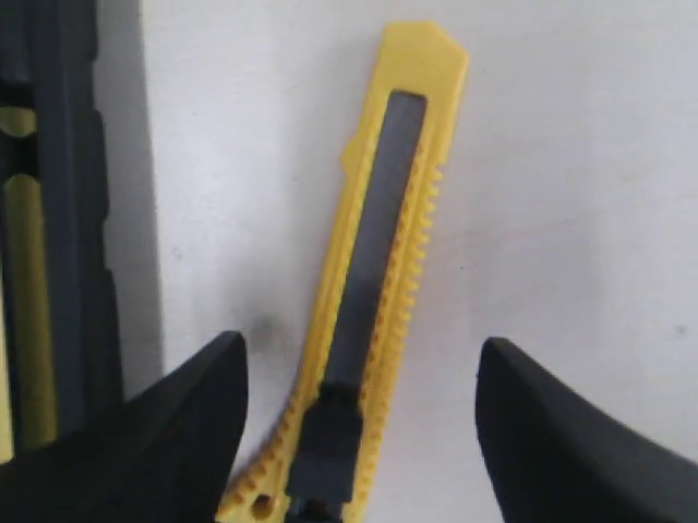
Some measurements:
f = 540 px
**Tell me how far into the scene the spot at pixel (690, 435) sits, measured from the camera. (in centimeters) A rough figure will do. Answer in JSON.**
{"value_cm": 14}

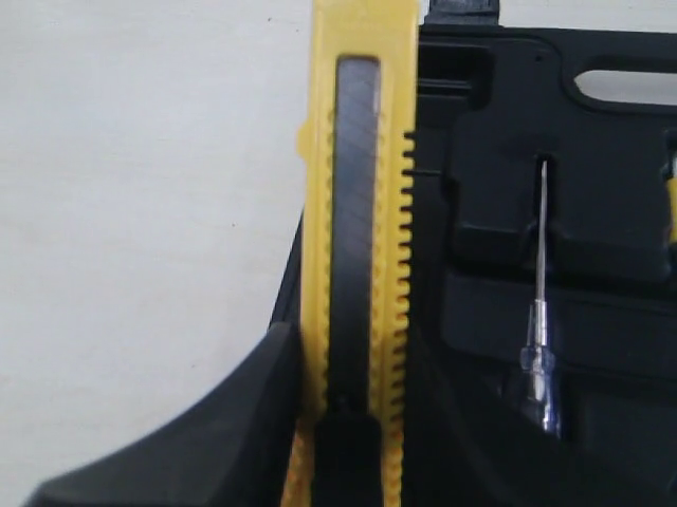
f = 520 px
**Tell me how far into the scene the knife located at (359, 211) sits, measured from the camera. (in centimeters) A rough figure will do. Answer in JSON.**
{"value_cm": 11}

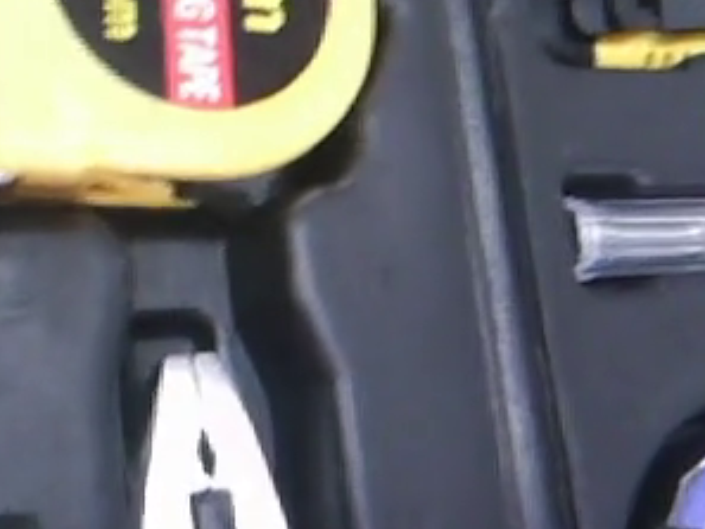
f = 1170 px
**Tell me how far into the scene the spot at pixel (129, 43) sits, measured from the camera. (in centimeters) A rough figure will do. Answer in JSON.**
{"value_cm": 15}

